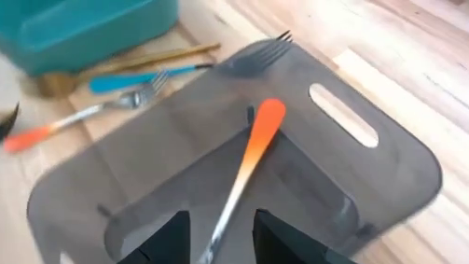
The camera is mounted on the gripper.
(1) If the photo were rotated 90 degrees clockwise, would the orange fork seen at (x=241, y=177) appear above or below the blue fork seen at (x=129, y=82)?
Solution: Below
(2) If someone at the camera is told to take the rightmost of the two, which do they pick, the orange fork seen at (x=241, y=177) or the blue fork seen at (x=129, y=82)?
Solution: The orange fork
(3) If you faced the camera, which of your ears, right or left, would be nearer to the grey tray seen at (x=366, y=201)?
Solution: Left
